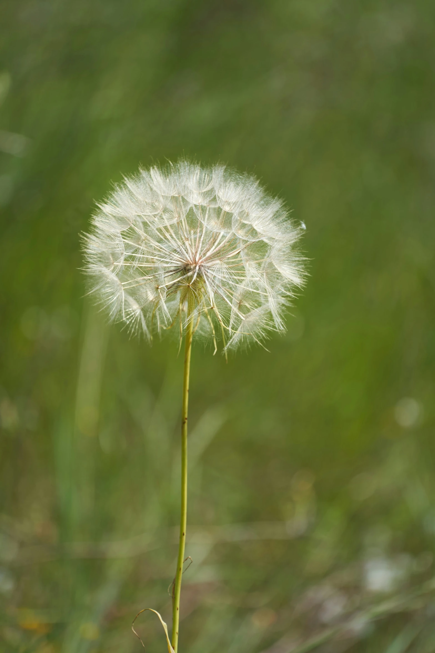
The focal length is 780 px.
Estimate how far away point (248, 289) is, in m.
0.28
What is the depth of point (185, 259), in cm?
26.3
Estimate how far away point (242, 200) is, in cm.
28.2
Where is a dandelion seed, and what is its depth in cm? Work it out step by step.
Location: (193, 255)
Edge pixels: (86, 236), (303, 275)
Span in pixels = √((303 − 86)² + (275 − 236)²) = 220 px
Physical span ≈ 7.8 cm
Depth = focal length × physical span ÷ span in pixels = 780 × 7.8 ÷ 220 = 27.7 cm
